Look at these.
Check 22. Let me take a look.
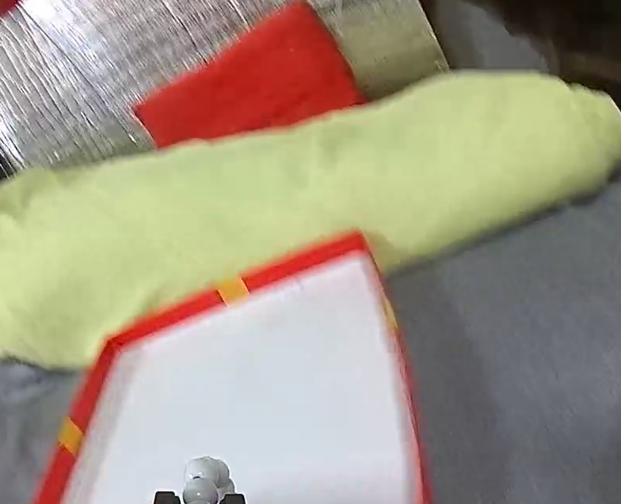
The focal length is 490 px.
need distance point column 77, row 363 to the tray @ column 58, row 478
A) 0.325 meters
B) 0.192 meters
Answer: B)
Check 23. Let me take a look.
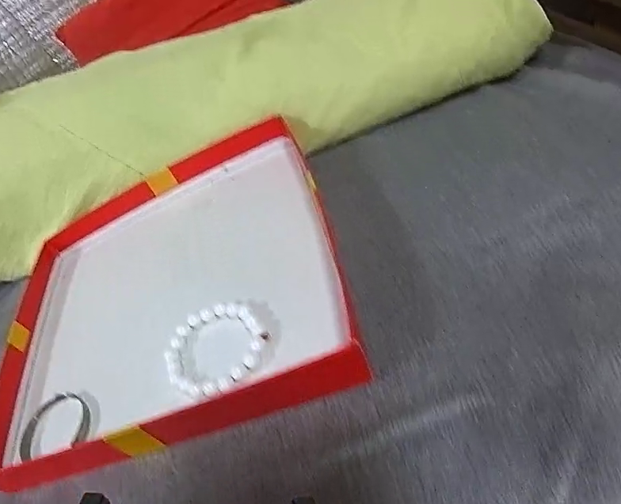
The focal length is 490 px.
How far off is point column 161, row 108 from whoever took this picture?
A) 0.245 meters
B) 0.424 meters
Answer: B)
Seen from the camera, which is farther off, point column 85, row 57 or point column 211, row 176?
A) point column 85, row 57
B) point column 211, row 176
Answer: A)
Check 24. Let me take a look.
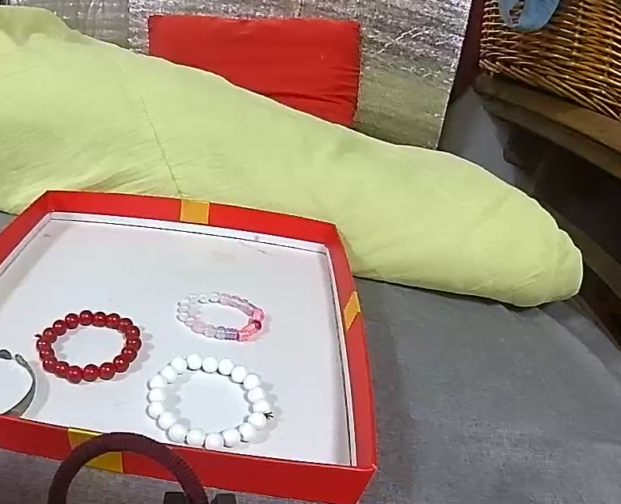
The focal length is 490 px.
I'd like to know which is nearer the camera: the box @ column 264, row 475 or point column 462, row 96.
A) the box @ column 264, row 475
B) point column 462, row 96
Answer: A)
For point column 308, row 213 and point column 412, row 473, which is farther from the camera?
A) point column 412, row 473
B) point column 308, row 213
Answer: B)
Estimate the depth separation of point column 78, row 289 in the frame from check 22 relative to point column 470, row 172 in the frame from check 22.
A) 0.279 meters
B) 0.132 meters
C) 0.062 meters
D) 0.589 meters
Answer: C)
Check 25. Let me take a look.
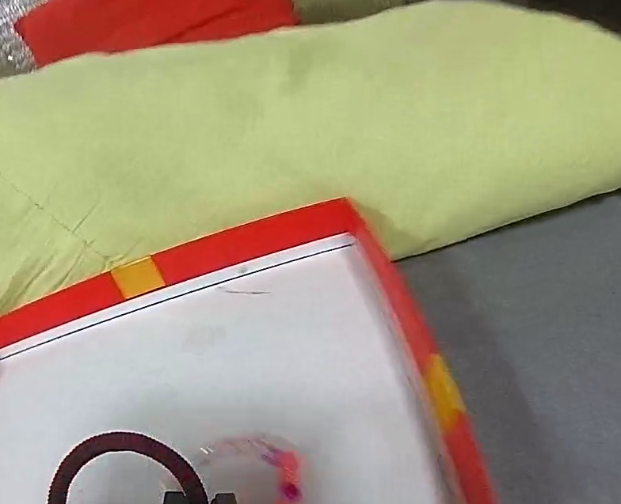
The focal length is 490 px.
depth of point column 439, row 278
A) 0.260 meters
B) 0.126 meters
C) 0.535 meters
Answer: A)
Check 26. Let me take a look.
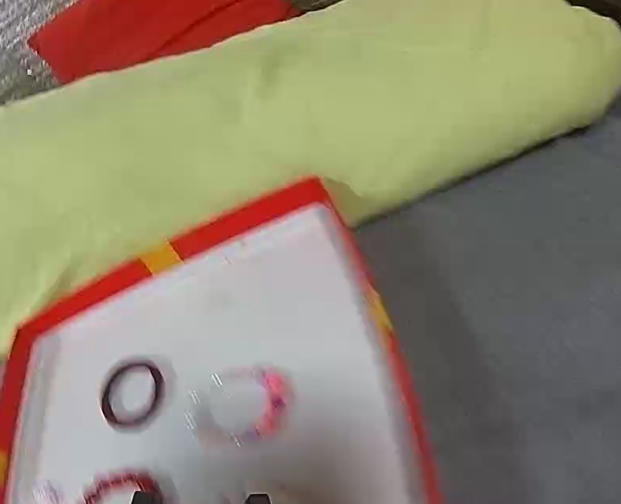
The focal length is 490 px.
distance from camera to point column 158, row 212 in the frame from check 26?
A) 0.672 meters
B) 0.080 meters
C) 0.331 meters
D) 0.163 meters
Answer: C)
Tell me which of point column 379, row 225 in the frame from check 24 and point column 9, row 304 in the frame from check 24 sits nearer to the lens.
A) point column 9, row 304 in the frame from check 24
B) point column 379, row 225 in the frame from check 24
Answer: A)
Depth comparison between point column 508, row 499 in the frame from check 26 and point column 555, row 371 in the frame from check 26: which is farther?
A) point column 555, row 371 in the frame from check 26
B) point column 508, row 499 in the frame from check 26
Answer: A)
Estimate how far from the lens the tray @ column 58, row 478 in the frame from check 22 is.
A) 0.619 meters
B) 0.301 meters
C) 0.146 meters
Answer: B)
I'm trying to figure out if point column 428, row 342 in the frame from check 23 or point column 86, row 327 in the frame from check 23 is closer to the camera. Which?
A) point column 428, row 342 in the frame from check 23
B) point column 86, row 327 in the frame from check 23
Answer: A)
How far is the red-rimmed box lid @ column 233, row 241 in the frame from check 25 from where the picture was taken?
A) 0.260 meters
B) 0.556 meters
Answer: A)
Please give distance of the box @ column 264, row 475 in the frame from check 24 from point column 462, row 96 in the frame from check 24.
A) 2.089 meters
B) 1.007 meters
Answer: B)
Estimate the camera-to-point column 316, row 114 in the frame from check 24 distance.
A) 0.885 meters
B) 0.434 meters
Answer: A)
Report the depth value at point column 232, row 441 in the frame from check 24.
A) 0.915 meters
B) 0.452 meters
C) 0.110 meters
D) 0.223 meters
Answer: D)
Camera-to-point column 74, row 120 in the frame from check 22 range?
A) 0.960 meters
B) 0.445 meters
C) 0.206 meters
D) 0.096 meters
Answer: A)
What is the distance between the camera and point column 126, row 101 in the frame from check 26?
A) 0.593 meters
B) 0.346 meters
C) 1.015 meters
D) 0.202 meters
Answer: B)
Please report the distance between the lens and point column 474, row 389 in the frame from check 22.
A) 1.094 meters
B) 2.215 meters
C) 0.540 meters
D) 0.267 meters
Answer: D)
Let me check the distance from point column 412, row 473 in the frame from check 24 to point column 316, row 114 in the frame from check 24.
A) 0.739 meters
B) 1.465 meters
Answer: A)
